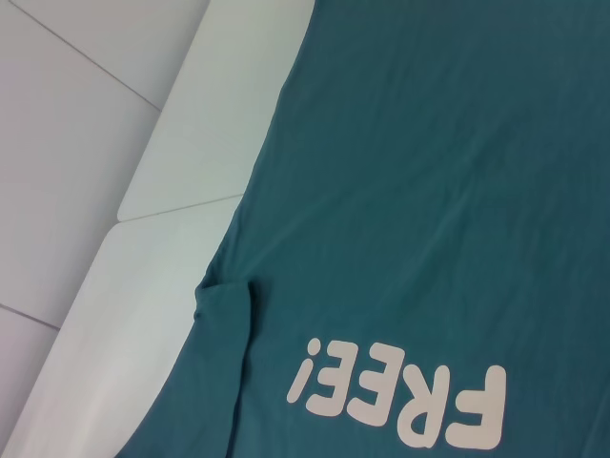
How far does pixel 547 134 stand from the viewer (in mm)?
393

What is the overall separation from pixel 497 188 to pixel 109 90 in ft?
2.35

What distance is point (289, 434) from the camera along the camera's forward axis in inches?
16.68

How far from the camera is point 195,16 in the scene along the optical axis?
3.405ft

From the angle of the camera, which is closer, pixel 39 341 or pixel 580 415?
pixel 580 415

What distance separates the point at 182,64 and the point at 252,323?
2.122ft

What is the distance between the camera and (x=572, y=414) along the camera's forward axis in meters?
0.30

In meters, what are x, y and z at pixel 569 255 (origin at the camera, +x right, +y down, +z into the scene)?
(0.151, 0.014, 0.339)

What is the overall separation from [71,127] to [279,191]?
457mm

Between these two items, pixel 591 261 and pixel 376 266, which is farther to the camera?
pixel 376 266

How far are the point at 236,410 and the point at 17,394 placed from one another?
20.19 inches

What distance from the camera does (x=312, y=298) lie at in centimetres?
47.8

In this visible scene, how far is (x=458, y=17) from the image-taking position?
0.52 m

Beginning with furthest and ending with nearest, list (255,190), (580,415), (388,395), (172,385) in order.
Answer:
(255,190) > (172,385) > (388,395) > (580,415)

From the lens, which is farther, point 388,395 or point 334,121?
point 334,121

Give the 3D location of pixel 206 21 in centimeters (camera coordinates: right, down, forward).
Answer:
(-18.2, -36.8, 102.1)

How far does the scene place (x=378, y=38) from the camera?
598 millimetres

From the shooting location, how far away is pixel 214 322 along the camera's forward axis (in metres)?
0.54

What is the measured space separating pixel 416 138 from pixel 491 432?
9.78 inches

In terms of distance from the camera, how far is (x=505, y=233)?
1.237 ft

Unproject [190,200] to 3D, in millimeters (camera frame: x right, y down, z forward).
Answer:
(-151, -38, 726)

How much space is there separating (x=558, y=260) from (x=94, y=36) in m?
0.81

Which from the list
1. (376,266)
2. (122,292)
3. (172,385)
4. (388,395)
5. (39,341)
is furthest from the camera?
(39,341)
